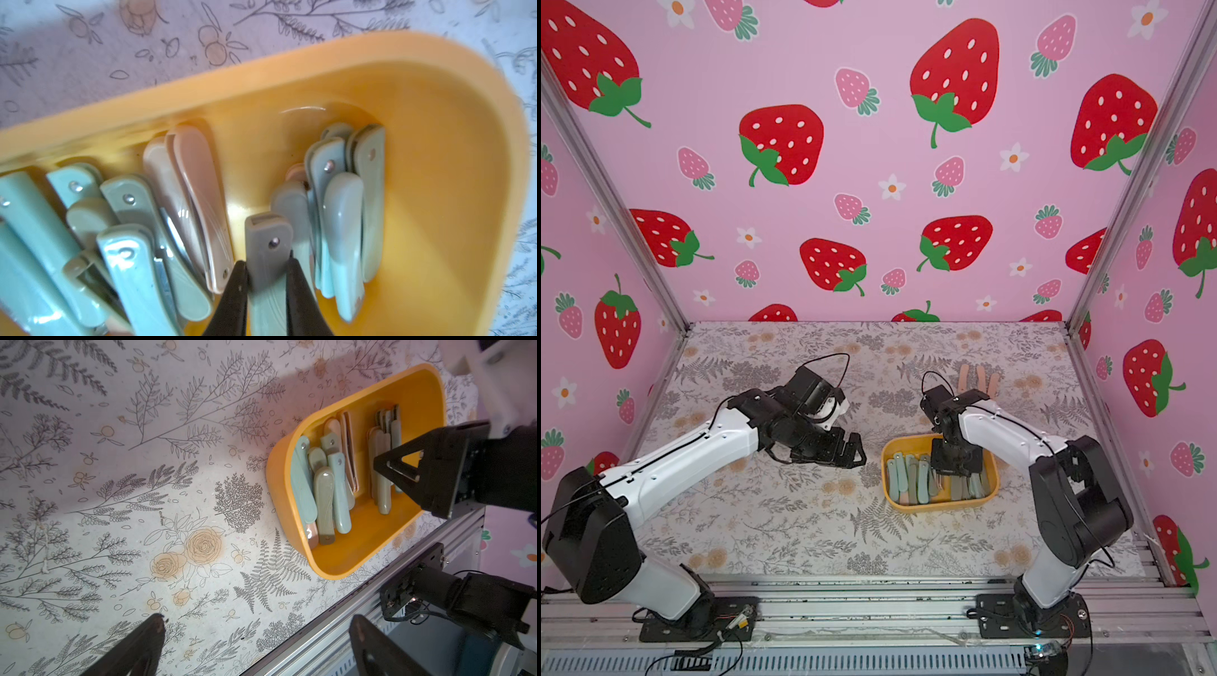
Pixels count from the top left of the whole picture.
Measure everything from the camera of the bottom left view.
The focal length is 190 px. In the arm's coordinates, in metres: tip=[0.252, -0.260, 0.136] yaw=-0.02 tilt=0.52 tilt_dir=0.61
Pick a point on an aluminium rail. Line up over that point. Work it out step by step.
Aluminium rail: at (334, 631)
Where the gripper would land: (213, 543)
Offset right in the image ≈ 0.198 m
Offset up in the image ≈ -0.174 m
Image right, in the arm's axes = (cos(yaw), sin(yaw)) = (cos(-0.02), sin(-0.02)) = (1.000, -0.020)
Image up, in the arm's axes = (-sin(yaw), cos(yaw)) = (0.020, 1.000)
Move = offset right × image right + offset up × image up = 0.198 × (1.000, -0.020) + (-0.174) × (0.020, 1.000) = (0.195, -0.178) m
Goal = tip + move = (0.252, -0.260) + (0.195, -0.178) = (0.447, -0.438) m
Length of the move = √(0.195² + (-0.178)²) = 0.264 m
Lined up before the move (within 0.02 m)? 0.264 ≥ 0.02, so no
